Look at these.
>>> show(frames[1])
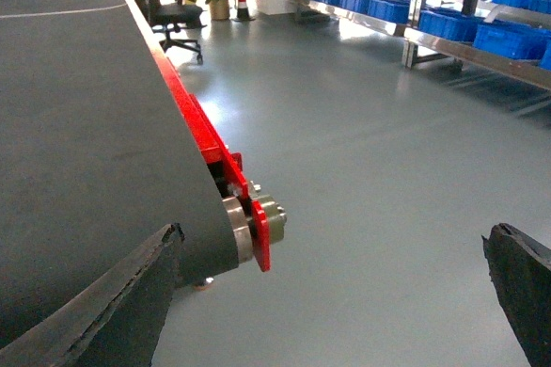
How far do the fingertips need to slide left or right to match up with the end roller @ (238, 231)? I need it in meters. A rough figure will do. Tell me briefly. I'd say 0.09 metres left.
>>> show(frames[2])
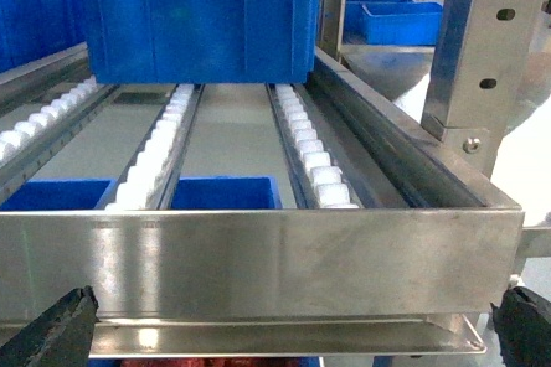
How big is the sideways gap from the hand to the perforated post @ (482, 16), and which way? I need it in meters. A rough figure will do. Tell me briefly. Close to 0.14 metres right.
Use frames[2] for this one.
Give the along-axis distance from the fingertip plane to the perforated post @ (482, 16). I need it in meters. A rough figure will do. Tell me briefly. Close to 0.28 metres.
